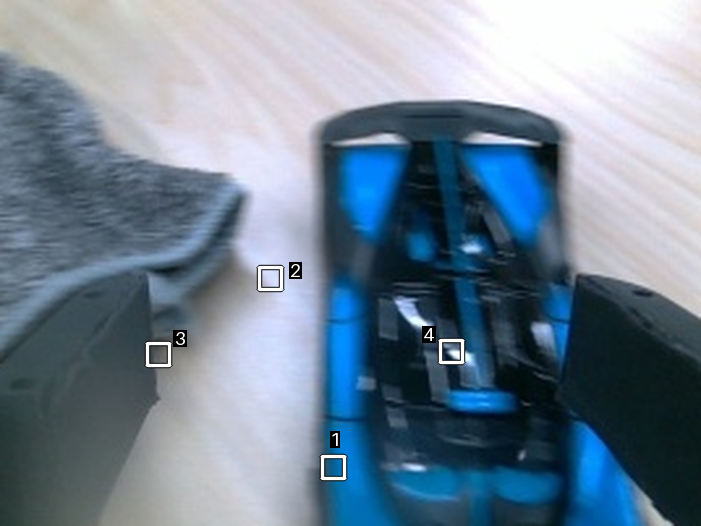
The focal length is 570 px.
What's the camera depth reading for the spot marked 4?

128 millimeters

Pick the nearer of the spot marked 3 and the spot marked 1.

the spot marked 1

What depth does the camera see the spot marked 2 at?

172 millimeters

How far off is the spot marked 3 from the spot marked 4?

83 millimeters

